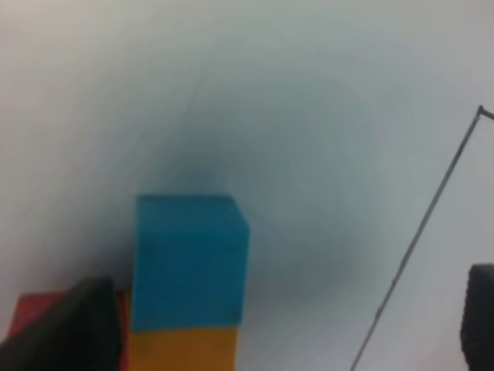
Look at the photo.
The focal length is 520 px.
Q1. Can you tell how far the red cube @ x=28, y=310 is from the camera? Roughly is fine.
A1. 194 mm

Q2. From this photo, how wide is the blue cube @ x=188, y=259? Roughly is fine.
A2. 36 mm

